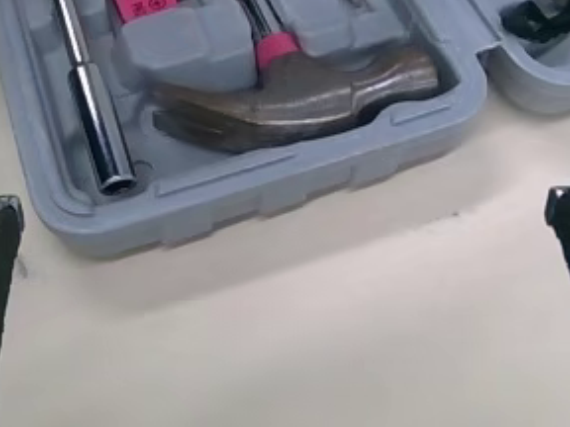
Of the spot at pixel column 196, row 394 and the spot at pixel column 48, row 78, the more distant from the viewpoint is the spot at pixel column 48, row 78.
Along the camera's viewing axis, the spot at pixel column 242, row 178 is 0.19 m out.
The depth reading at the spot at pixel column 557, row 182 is 0.21 m.
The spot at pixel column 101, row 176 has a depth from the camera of 0.20 m.
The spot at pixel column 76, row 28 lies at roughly 0.21 m from the camera.
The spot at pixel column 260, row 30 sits 0.22 m from the camera.
